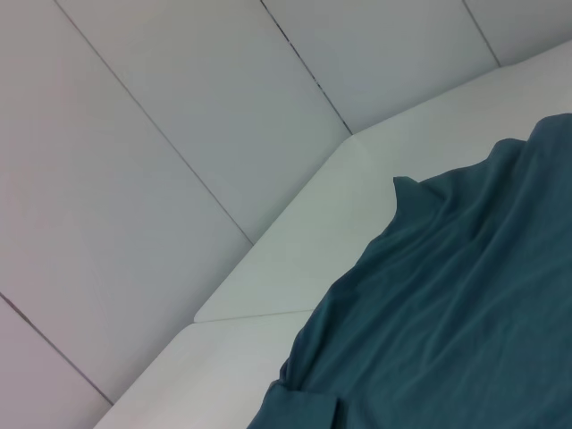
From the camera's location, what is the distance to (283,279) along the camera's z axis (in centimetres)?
82.0

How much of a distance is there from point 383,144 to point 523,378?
702mm

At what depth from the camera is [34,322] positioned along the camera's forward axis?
84.4 centimetres

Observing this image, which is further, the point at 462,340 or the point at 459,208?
the point at 459,208

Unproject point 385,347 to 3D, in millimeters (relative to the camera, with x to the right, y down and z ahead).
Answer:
(89, 123, 513)

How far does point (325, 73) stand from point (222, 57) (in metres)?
0.234

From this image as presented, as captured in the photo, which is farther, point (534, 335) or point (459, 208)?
point (459, 208)

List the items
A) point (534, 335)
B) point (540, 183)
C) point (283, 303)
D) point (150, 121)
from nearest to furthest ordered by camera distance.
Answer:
point (534, 335) < point (540, 183) < point (283, 303) < point (150, 121)

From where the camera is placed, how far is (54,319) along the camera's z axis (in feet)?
2.828

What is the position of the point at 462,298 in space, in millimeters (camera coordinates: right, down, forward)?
(156, 74, 494)

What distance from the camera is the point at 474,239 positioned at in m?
0.561

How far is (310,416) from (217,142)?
0.688 metres

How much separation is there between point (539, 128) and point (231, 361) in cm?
46.9

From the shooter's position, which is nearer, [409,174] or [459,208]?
[459,208]

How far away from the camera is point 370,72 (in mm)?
1115

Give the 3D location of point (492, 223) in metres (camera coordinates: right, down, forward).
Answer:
(0.208, 0.007, 0.563)

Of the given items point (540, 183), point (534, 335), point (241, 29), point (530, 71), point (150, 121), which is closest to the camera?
point (534, 335)

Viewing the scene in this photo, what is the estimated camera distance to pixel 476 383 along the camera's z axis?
0.406 m

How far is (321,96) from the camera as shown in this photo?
48.34 inches

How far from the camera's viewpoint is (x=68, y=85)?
90.1 centimetres

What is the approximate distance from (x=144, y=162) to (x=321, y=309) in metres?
0.510

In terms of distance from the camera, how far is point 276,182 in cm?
114.3

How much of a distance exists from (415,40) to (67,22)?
0.607m
